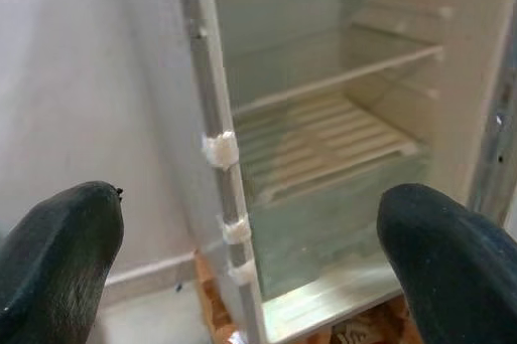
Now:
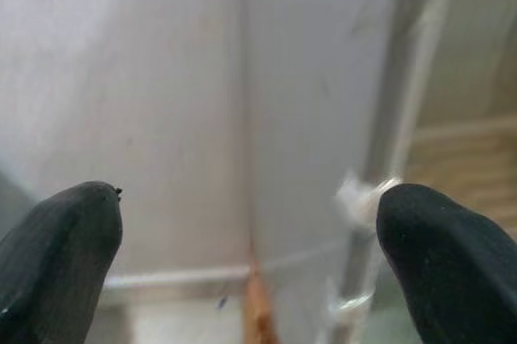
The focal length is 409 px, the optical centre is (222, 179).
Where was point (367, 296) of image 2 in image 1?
[243, 217]
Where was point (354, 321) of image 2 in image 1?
[241, 239]
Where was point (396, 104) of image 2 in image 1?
[208, 81]
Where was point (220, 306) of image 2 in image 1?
[177, 291]
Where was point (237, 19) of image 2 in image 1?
[132, 45]
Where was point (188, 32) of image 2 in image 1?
[95, 62]
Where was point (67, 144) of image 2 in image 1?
[11, 173]
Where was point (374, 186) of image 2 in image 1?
[214, 138]
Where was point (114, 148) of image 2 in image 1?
[53, 169]
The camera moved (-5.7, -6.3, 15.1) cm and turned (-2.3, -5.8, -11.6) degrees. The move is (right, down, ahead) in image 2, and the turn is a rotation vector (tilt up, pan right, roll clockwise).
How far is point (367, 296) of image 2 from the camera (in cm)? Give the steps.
In image 1: (243, 217)
Lens distortion: small
Corrected for the turn = (243, 217) rotated by (2.3, 5.8, 11.6) degrees = (278, 209)
Parallax in x = 278 - 367 = -89 px
Pixels from centre = 278 - 222 = 56 px
Depth = (focal length * move right - pixels from centre * move ahead) / parallax = (409 * (-5.7) - 56 * 15.1) / (-89) = (-2331.3 - 845.6) / (-89) = -3176.9 / (-89) = 35.7 cm
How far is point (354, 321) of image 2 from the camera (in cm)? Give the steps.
In image 1: (241, 239)
Lens distortion: small
Corrected for the turn = (241, 239) rotated by (2.3, 5.8, 11.6) degrees = (271, 230)
Parallax in y = 230 - 321 = -91 px
Pixels from centre = 230 - 179 = 51 px
Depth = (focal length * move down - pixels from centre * move ahead) / parallax = (409 * (-6.3) - 51 * 15.1) / (-91) = (-2576.7 - 770.1) / (-91) = -3346.8 / (-91) = 36.8 cm
